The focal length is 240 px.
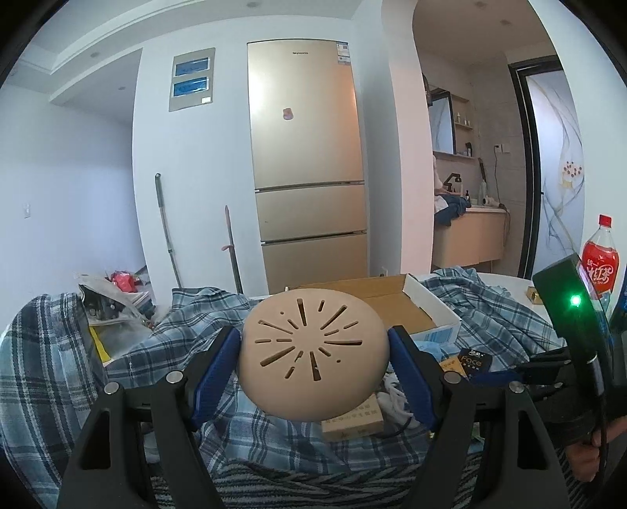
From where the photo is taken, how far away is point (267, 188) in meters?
1.034

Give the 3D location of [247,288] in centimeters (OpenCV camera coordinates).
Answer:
(-47.5, 17.7, 168.1)

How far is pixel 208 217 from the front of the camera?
148.9cm

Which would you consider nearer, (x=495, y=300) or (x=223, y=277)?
(x=495, y=300)

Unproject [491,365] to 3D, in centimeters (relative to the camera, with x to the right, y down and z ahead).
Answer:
(23.8, 13.5, 23.4)

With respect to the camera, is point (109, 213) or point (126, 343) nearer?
point (126, 343)

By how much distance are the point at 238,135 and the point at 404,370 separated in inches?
64.59

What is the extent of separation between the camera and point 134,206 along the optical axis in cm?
271.6

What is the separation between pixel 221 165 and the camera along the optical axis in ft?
4.603

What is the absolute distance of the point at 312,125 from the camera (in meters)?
0.980

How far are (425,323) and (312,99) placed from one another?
1.065m

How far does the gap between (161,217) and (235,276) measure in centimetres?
74.2

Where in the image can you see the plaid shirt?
(59, 372)

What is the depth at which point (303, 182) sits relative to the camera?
1053mm

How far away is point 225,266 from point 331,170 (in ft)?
3.264

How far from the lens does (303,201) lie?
107.9cm

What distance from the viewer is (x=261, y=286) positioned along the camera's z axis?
1.698m
